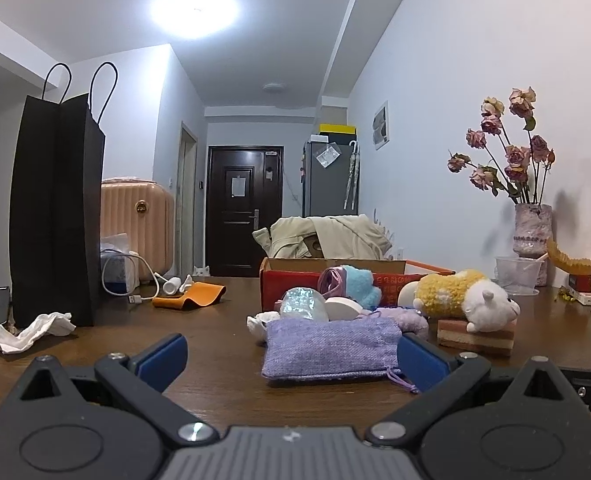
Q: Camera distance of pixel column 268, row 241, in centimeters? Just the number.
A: 145.9
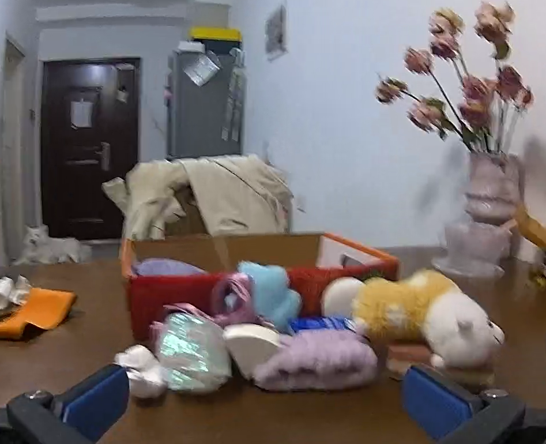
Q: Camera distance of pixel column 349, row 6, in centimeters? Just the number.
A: 164.9
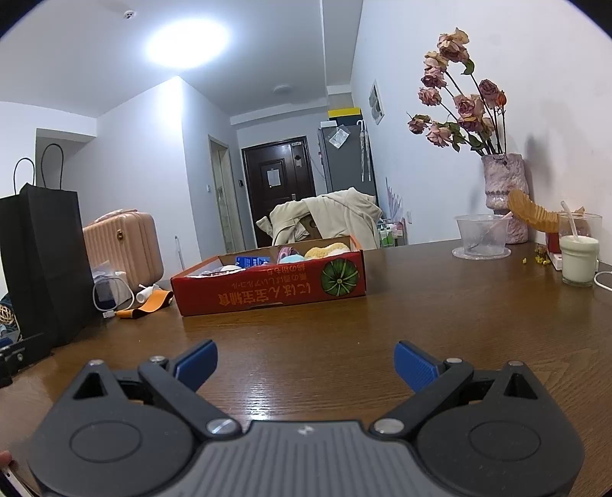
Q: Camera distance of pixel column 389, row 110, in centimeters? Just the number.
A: 180.4
